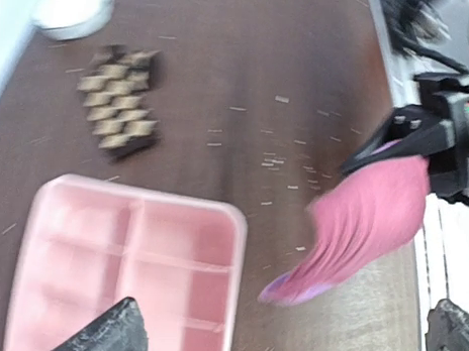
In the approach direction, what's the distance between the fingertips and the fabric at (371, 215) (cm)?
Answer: 9.0
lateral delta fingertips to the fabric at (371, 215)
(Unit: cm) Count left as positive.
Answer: -4.8
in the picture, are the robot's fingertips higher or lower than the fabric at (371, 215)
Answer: lower
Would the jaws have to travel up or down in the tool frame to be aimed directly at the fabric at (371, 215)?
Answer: down
